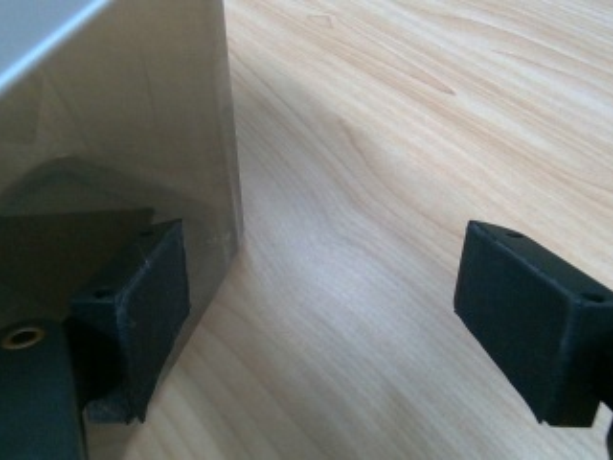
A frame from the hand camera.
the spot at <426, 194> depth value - 7.2 in
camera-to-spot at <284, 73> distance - 9.3 in
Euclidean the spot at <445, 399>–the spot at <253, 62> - 7.9 in
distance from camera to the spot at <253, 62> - 9.6 in
